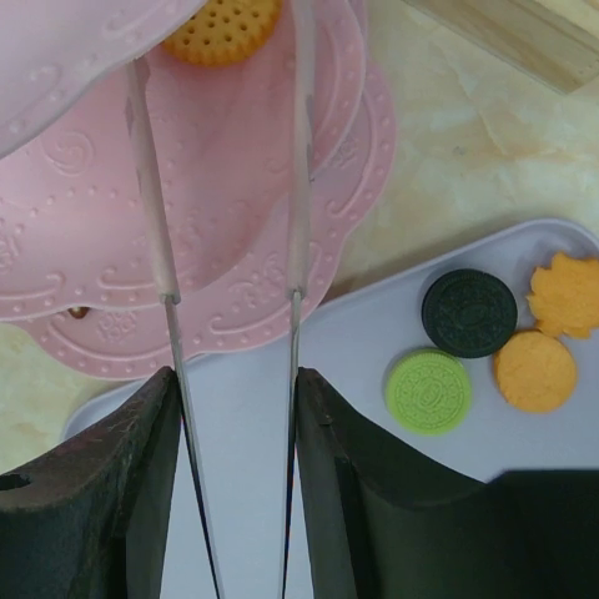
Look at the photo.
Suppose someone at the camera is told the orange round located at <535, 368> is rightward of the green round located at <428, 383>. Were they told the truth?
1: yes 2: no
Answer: 1
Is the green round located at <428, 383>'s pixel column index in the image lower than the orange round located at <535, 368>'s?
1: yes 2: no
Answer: 1
